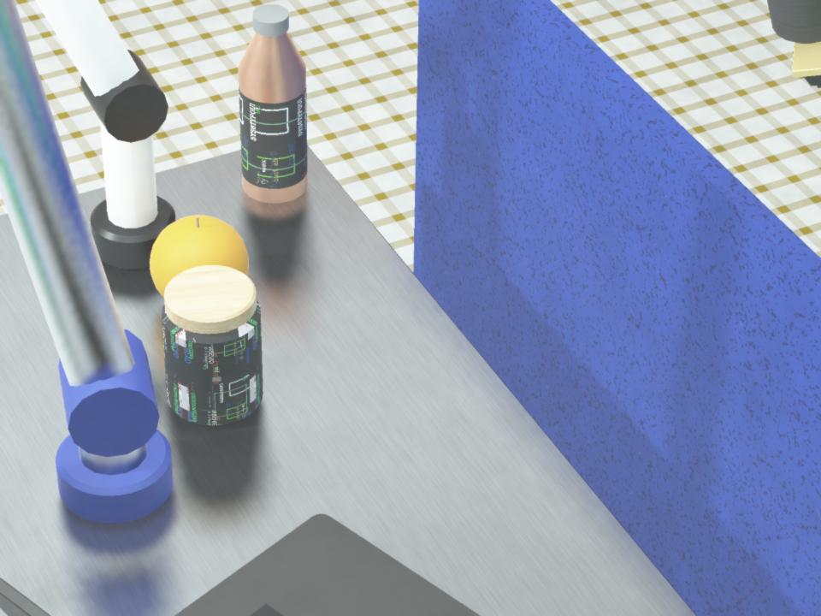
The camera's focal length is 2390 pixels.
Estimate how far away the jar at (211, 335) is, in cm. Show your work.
Actual size ≈ 12.2 cm
Opposite edges: (209, 265), (215, 425)
Size in pixels = sqrt((215 - 209)^2 + (425 - 265)^2) = 160 px
Distance from the camera = focal length * actual size / size in pixels = 2390 * 12.2 / 160 = 182.2 cm
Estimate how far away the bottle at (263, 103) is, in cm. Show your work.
Actual size ≈ 5.6 cm
Opposite edges: (239, 104), (306, 103)
Size in pixels = sqrt((306 - 239)^2 + (104 - 103)^2) = 67 px
Distance from the camera = focal length * actual size / size in pixels = 2390 * 5.6 / 67 = 199.8 cm
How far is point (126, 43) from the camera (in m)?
3.744
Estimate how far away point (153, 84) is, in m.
1.891
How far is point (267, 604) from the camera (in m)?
1.672
